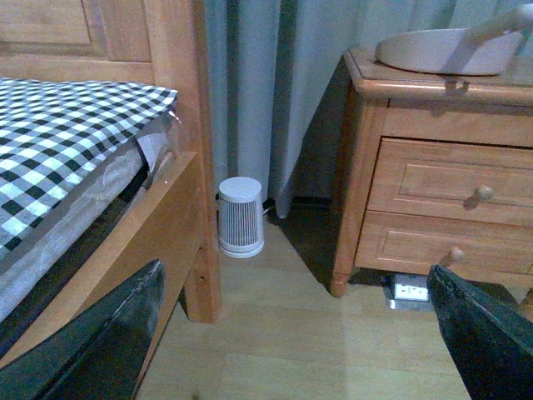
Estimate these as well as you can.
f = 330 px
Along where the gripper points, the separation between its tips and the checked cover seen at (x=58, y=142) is 0.18 m.
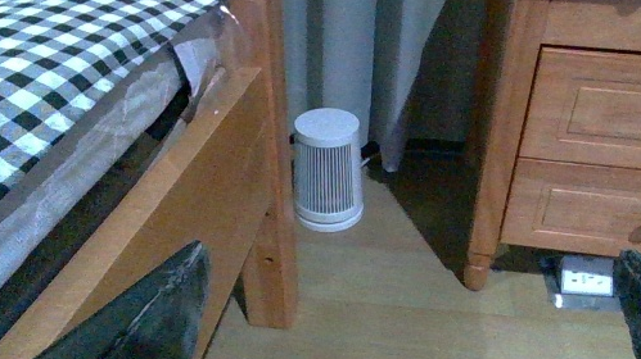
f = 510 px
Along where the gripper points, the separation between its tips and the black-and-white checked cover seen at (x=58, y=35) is 0.20 m.
